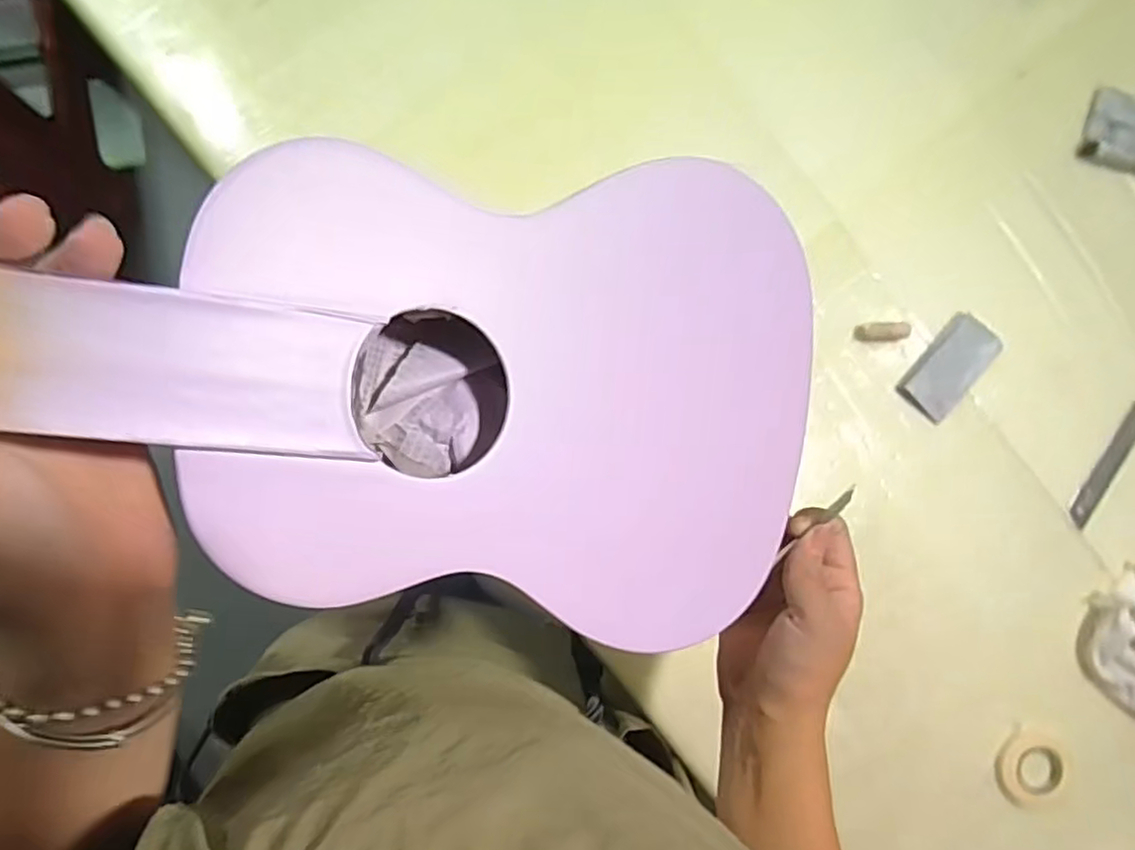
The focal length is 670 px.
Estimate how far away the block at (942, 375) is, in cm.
49.8
